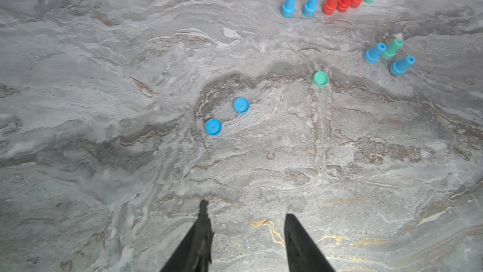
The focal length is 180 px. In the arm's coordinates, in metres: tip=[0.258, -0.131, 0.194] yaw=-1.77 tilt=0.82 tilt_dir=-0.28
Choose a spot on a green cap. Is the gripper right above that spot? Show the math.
Green cap: at (320, 78)
Spot straight below the gripper: (237, 204)
Offset right in the image ≈ 0.148 m
Offset up in the image ≈ 0.197 m
Image right, in the arm's axes = (cos(yaw), sin(yaw)) = (cos(-1.77), sin(-1.77)) = (-0.198, -0.980)
Image up, in the arm's axes = (-sin(yaw), cos(yaw)) = (0.980, -0.198)
Move = offset right · image right + offset up · image up = 0.148 · (-0.198, -0.980) + 0.197 · (0.980, -0.198) = (0.164, -0.184) m
Target = tip + move = (0.258, -0.131) + (0.164, -0.184) = (0.422, -0.315) m
Distance to move = √(0.164² + (-0.184)²) = 0.246 m
Lined up (within 0.02 m)? 0.246 ≥ 0.02, so no
